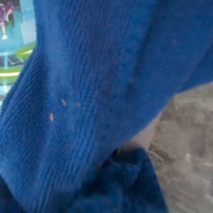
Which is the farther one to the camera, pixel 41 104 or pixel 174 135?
pixel 174 135

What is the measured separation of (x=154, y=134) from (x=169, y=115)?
12 mm

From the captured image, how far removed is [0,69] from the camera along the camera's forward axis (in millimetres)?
73

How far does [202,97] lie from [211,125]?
0.013m

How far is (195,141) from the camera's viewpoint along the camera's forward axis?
0.287 feet

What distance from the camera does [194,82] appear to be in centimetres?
7.4

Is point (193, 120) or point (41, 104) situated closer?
point (41, 104)

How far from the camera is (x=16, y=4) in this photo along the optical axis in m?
0.066

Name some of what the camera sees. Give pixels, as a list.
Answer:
- cloth (84, 113)

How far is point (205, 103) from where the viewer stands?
0.082 metres

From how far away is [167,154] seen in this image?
3.59 inches

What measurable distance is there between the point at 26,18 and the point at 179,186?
11.6cm

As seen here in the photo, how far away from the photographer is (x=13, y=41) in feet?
0.229

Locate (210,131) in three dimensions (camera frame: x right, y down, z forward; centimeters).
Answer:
(4.7, 1.1, 8.5)

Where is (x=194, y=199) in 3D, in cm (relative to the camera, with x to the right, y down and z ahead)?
(4.4, 4.6, 9.5)

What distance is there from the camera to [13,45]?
70 mm
